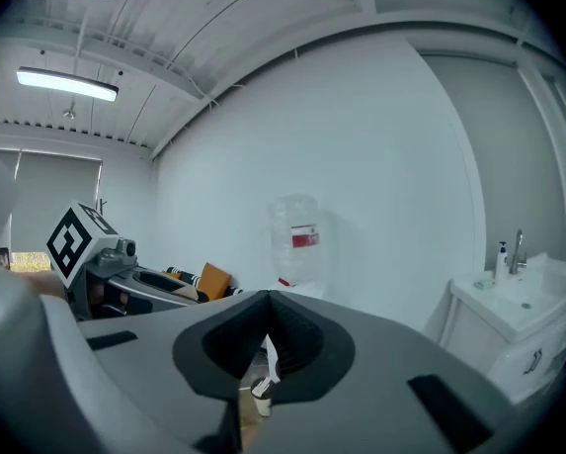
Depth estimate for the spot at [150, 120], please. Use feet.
I'd say 4.7 feet.
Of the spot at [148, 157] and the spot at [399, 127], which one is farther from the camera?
Probably the spot at [148, 157].
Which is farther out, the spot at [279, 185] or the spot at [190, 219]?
The spot at [190, 219] is more distant.
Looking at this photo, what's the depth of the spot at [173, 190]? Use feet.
The depth is 6.0 feet.
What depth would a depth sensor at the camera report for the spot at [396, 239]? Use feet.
The depth is 2.4 feet.
